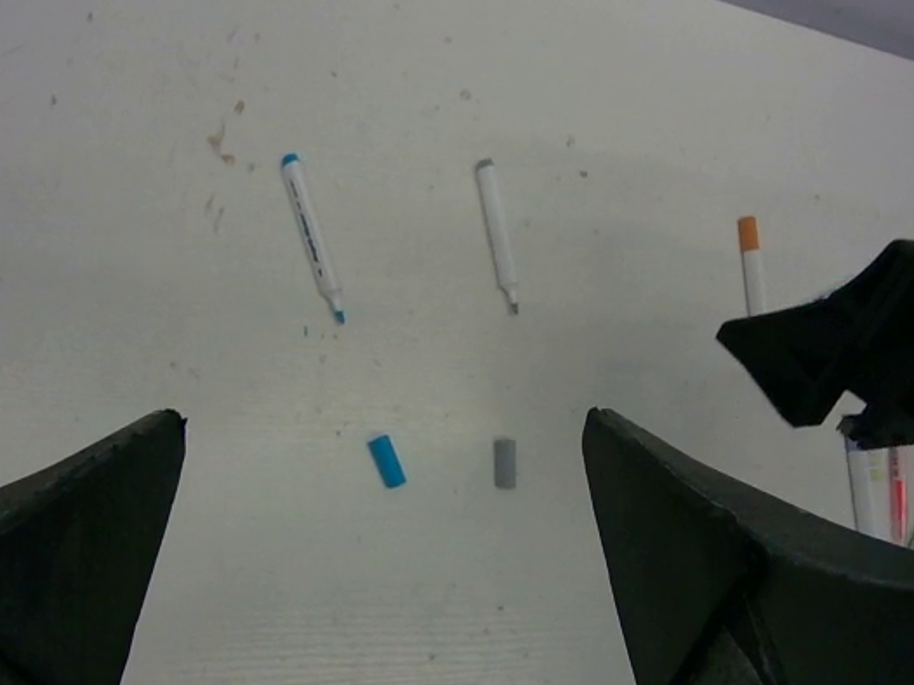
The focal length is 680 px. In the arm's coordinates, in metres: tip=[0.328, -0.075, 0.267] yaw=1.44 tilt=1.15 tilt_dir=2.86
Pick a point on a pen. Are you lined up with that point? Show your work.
Pen: at (327, 284)
Spot straight below the gripper: (263, 471)
Offset right in the picture ≈ 0.031 m
Offset up in the picture ≈ 0.112 m
Picture right, in the arm's axes = (cos(yaw), sin(yaw)) = (cos(1.44), sin(1.44)) = (0.130, 0.991)
Picture up, in the arm's axes = (-sin(yaw), cos(yaw)) = (-0.991, 0.130)
Move = offset right * picture right + offset up * picture up = 0.031 * (0.130, 0.991) + 0.112 * (-0.991, 0.130) = (-0.107, 0.045) m
Target = tip + move = (0.328, -0.075) + (-0.107, 0.045) = (0.221, -0.030) m
Length of the move = sqrt((-0.107)^2 + 0.045^2) = 0.116 m
Lined up (within 0.02 m)? 0.116 >= 0.02, so no
